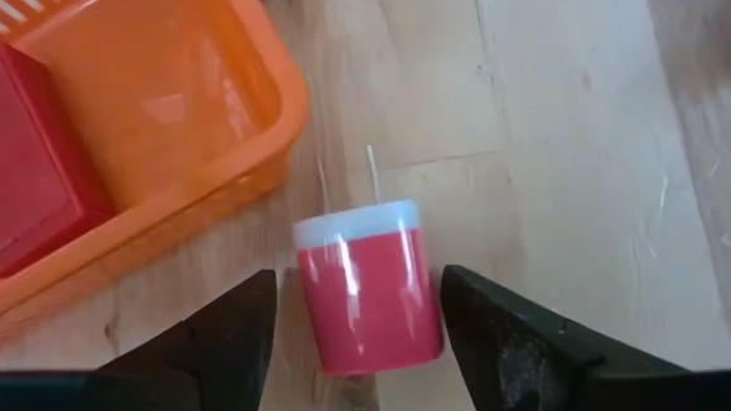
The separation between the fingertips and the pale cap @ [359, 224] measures 27 mm.
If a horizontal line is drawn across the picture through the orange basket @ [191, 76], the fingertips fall below it.
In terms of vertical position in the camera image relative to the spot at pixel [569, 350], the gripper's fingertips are further up.
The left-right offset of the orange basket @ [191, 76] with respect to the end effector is 53 mm to the left.
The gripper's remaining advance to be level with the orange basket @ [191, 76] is 39 mm.
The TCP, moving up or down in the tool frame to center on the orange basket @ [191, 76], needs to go 52 mm up.
